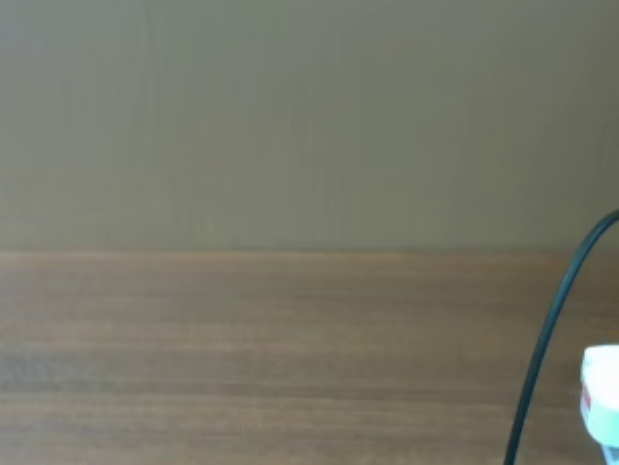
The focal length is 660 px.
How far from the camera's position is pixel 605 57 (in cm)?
53.4

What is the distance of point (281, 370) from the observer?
45.3cm

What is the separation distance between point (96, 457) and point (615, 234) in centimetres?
47.3

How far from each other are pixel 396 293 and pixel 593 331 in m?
0.16

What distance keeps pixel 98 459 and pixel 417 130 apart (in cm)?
36.5

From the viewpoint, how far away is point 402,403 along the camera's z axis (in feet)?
1.33

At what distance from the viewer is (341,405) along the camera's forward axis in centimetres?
41.0

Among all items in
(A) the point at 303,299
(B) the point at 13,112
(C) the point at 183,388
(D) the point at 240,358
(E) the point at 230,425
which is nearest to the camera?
(E) the point at 230,425

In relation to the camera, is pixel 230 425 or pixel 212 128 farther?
pixel 212 128

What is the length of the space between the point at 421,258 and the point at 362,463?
275 millimetres

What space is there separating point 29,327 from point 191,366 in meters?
0.15

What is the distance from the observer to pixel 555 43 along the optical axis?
53.8cm

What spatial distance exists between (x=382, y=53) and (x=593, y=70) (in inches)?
7.13

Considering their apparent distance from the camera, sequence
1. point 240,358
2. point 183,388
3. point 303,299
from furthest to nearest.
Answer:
point 303,299 → point 240,358 → point 183,388

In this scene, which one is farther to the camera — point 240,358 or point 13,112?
point 13,112

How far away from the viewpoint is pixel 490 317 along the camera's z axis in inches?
19.43

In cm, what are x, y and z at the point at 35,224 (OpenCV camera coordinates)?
(-25.7, -0.6, 67.9)

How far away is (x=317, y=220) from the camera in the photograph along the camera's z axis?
633mm

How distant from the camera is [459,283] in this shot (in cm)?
55.2

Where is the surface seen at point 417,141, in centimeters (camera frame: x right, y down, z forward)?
(9.8, -8.1, 58.8)

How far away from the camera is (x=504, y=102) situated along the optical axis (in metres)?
0.56

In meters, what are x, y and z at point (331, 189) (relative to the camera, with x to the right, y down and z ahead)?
(0.023, -0.039, 0.619)

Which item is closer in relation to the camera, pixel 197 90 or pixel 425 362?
pixel 425 362
